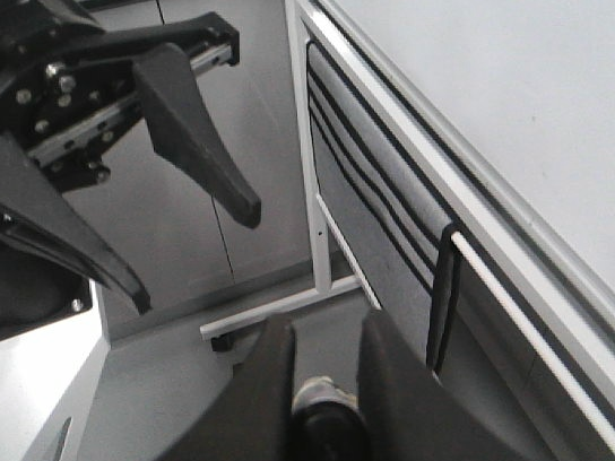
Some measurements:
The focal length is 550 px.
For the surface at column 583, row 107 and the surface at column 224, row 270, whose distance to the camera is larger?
the surface at column 224, row 270
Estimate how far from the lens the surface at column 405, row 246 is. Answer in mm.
620 mm
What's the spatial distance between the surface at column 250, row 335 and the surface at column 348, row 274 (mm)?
264 mm
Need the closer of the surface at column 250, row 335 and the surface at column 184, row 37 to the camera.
the surface at column 184, row 37
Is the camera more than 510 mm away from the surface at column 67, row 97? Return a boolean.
false
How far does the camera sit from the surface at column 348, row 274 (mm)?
1288 mm
